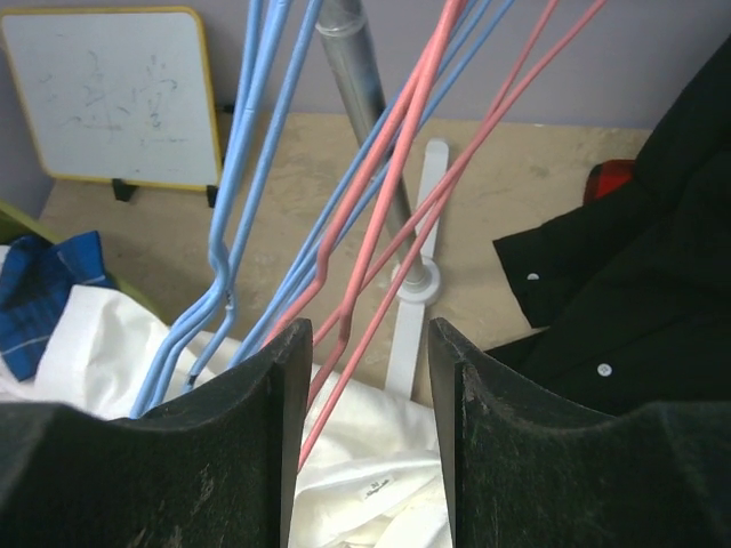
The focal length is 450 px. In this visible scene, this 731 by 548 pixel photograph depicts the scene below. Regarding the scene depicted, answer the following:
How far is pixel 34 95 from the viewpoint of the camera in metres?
0.600

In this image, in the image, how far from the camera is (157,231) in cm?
61.8

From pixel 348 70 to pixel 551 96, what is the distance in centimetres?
41.8

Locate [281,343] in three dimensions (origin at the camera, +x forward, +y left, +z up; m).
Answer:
(0.119, 0.024, -0.017)

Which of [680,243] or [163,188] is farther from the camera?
[163,188]

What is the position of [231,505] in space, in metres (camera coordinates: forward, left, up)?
(0.067, 0.021, -0.034)

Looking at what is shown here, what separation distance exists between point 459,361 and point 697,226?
372 millimetres

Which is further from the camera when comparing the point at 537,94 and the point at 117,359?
the point at 537,94

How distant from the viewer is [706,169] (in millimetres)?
370

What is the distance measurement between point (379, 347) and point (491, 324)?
0.424ft

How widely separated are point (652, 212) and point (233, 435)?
0.519 m

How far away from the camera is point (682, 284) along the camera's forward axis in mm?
387

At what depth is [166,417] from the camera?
0.070 meters

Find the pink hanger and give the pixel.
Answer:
(396, 114)

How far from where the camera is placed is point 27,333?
394 mm

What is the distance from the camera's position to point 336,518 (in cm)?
38.8

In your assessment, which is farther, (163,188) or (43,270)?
(163,188)

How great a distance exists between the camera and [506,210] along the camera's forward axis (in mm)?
544
